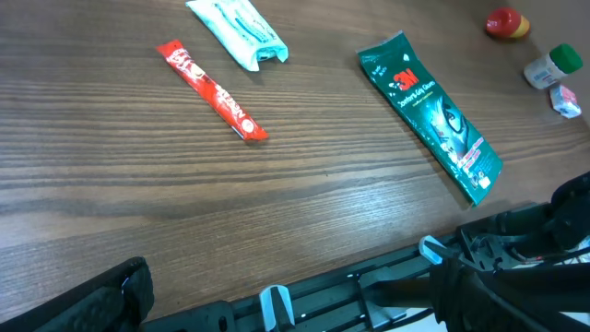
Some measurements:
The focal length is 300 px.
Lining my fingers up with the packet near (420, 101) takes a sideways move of 0.198 metres to the right.
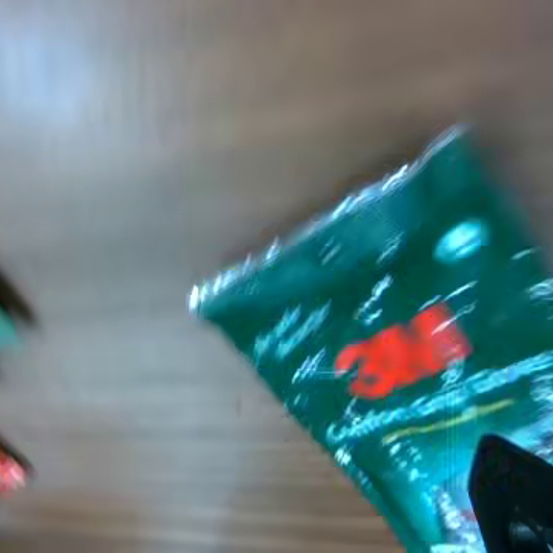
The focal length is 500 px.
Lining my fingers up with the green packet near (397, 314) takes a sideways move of 0.076 metres to the right.
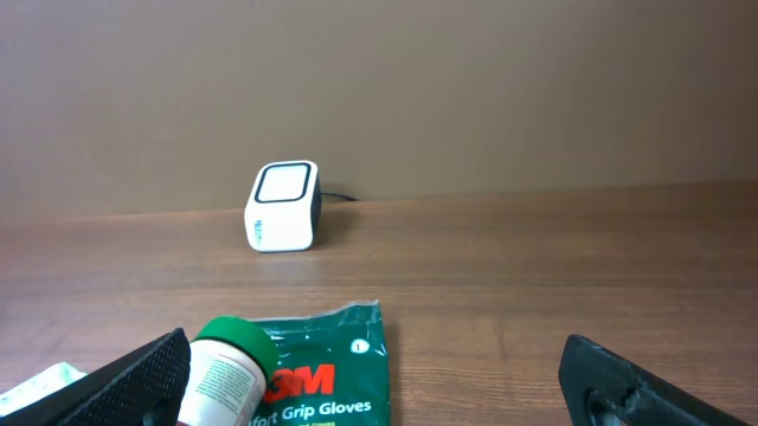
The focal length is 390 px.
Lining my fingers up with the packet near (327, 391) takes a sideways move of 0.037 metres to the left.
